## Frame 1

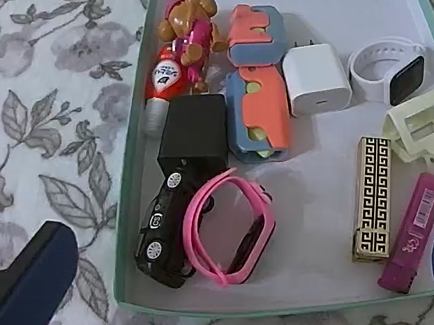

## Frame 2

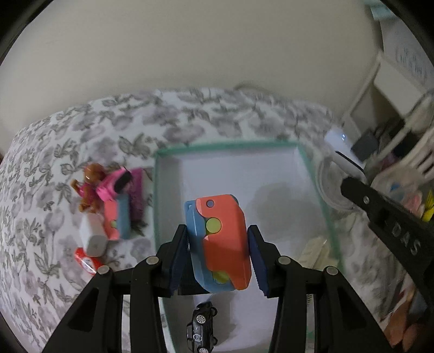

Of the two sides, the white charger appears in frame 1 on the right.
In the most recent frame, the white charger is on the left.
